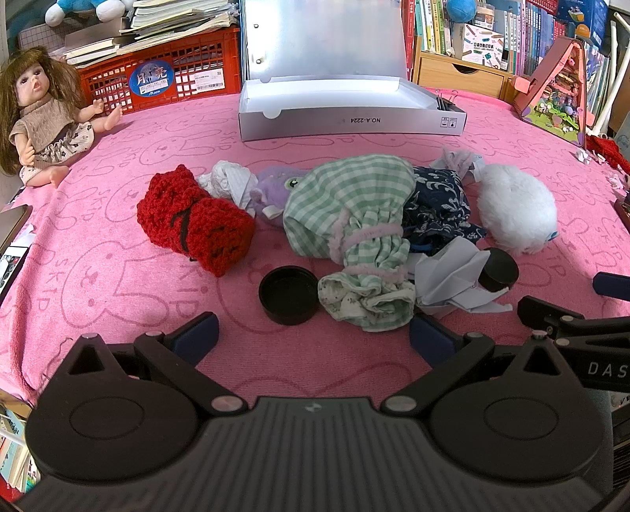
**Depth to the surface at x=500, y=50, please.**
47.9 cm

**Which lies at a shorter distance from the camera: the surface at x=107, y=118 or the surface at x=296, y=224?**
the surface at x=296, y=224

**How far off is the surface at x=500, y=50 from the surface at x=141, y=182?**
77.2 cm

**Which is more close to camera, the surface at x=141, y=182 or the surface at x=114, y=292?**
the surface at x=114, y=292

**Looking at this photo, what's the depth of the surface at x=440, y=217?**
18.0 cm

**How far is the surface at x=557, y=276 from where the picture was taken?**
17.7 cm

